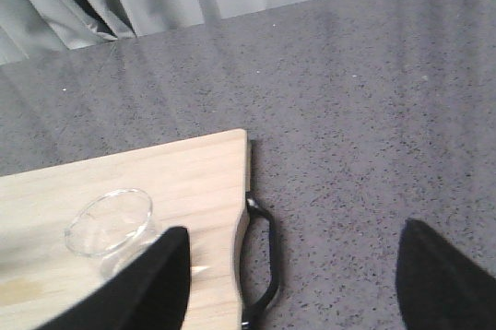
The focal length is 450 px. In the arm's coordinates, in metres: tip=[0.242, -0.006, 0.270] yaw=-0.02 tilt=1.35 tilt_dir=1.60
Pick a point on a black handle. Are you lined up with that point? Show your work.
Black handle: pixel (253, 312)
Going straight down, the gripper lands: below the image
Offset right in the image ≈ -0.060 m
Offset up in the image ≈ 0.081 m
Image right, in the arm's axes = (cos(yaw), sin(yaw)) = (cos(-0.02), sin(-0.02)) = (1.000, -0.020)
Image up, in the arm's axes = (-sin(yaw), cos(yaw)) = (0.020, 1.000)
Move = offset right * image right + offset up * image up = -0.060 * (1.000, -0.020) + 0.081 * (0.020, 1.000) = (-0.058, 0.082) m
New position = tip + move = (0.242, -0.006) + (-0.058, 0.082) = (0.184, 0.076) m
Length of the move = sqrt((-0.058)^2 + 0.082^2) = 0.100 m
Lined up (within 0.02 m)? 0.100 >= 0.02, so no
